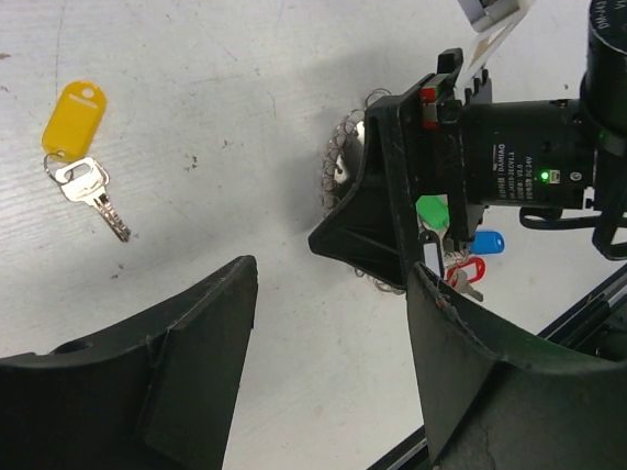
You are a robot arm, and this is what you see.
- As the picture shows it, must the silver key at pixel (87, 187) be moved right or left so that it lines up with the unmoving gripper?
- right
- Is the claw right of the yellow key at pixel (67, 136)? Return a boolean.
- true
